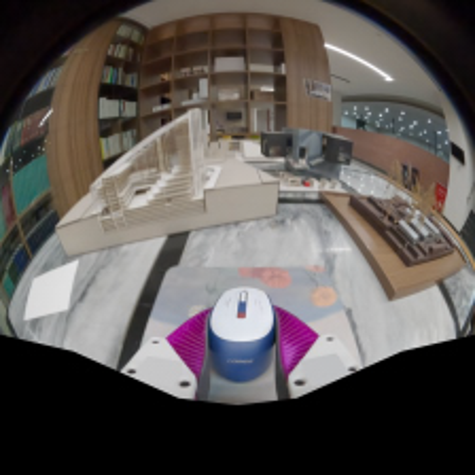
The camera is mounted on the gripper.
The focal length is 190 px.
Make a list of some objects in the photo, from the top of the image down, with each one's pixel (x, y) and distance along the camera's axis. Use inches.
white architectural model: [170, 181], 12.9 in
floral mouse pad: [306, 291], 9.6 in

